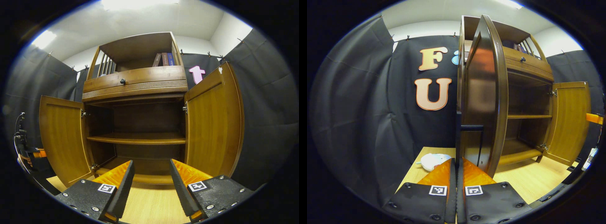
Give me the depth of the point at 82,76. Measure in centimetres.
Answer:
109.4 cm.
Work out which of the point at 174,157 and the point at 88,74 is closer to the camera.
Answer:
The point at 88,74.
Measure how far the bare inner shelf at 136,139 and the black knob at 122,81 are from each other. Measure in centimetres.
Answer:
34.2 cm.
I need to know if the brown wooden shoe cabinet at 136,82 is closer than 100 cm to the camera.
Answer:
Yes.
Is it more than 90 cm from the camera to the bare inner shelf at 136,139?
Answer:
No.
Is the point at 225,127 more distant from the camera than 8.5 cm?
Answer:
Yes.
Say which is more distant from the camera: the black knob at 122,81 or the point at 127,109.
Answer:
The point at 127,109.
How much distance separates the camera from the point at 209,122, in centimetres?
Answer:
22.1 cm.
